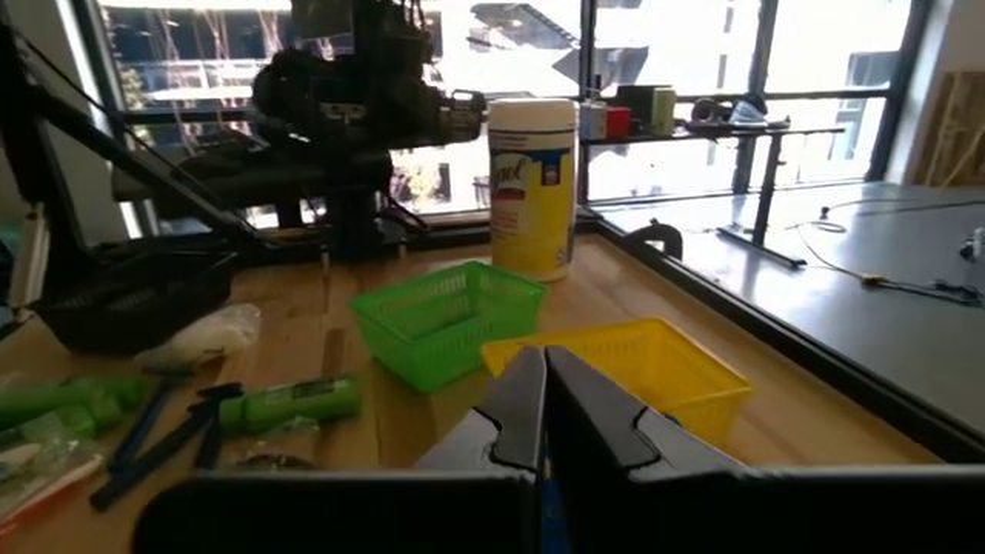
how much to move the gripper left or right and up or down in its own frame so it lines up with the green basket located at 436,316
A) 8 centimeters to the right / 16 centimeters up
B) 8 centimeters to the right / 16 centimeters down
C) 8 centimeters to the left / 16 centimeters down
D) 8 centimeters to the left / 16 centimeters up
C) 8 centimeters to the left / 16 centimeters down
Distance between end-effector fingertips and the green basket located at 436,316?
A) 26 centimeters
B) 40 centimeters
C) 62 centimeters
B) 40 centimeters
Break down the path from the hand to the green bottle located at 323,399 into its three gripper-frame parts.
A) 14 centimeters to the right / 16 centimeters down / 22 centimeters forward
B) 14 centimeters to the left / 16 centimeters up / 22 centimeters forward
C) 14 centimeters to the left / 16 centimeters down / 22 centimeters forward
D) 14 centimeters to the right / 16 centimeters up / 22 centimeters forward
C) 14 centimeters to the left / 16 centimeters down / 22 centimeters forward
